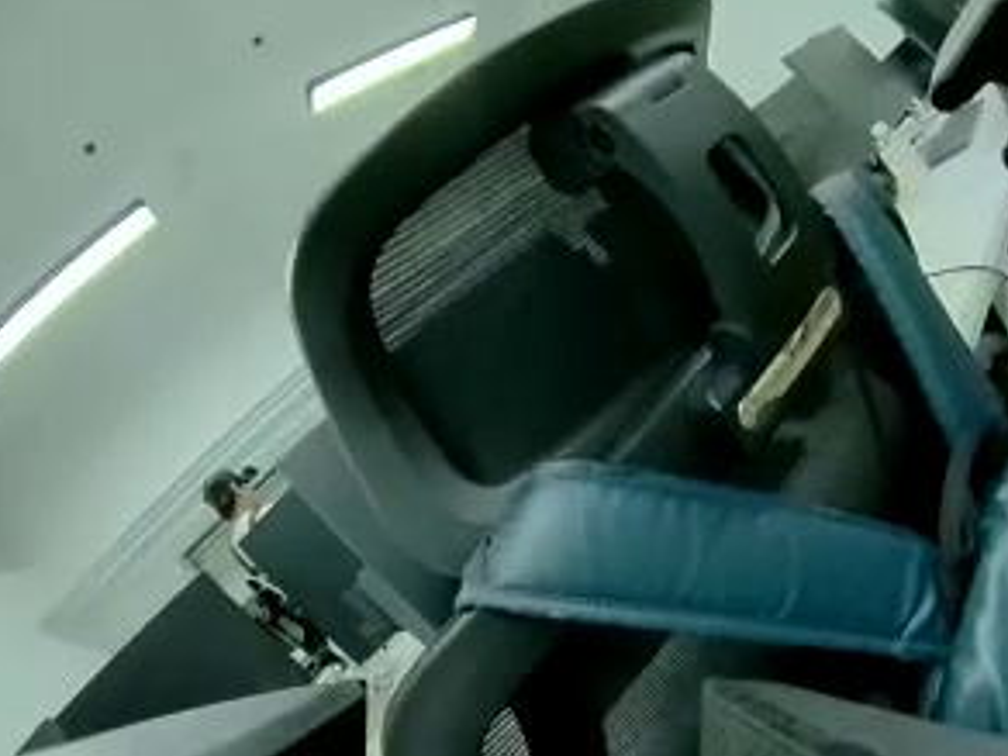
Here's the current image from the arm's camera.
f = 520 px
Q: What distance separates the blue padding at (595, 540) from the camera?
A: 18.8 cm
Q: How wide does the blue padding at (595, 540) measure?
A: 5.7 cm
